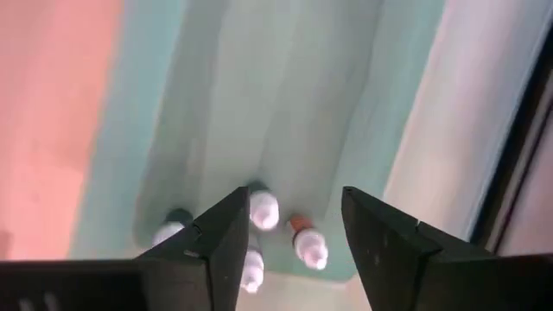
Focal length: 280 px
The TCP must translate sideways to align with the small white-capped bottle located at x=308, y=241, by 0.8 cm to the right.
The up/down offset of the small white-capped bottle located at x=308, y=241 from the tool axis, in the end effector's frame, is 5.4 cm down.
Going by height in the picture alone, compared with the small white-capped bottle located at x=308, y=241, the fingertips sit higher.
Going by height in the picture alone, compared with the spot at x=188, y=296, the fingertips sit higher.
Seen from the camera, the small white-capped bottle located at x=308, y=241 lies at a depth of 17.1 cm.
